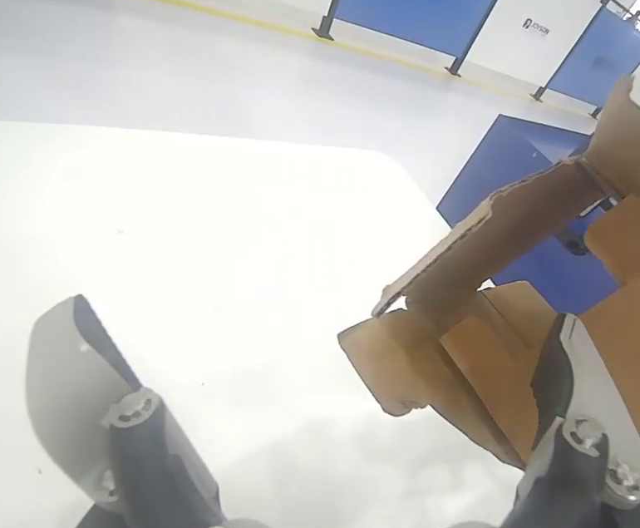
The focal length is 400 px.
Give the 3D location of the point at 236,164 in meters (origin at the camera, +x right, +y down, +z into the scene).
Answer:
(-0.113, -0.135, 0.567)

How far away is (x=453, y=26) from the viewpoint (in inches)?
134.62

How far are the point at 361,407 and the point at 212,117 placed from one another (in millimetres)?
1849

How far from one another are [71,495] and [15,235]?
244 mm

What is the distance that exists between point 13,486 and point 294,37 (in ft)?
10.563

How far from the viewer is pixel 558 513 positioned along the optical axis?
60 mm

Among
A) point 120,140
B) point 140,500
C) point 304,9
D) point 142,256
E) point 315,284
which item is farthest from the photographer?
point 304,9

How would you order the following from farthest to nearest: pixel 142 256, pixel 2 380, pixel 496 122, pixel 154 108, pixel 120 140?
pixel 154 108 → pixel 496 122 → pixel 120 140 → pixel 142 256 → pixel 2 380

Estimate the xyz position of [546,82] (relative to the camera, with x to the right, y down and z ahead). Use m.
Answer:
(2.477, -1.999, 4.246)

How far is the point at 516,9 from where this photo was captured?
11.539ft

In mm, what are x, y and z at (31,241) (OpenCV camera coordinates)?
(-263, -20, 382)

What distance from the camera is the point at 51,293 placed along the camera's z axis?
0.353 m

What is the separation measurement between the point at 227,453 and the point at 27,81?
6.444 ft

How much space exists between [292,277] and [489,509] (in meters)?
0.311

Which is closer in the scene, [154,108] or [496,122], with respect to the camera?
[496,122]

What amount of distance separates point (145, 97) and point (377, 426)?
6.366 ft

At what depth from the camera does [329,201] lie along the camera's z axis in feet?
1.919

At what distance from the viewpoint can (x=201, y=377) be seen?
1.126ft

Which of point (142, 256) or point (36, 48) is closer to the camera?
point (142, 256)

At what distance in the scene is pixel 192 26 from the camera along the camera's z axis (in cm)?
251.0

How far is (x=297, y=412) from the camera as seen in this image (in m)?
0.347

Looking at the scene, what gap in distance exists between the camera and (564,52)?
158.06 inches

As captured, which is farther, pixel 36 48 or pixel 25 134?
pixel 36 48
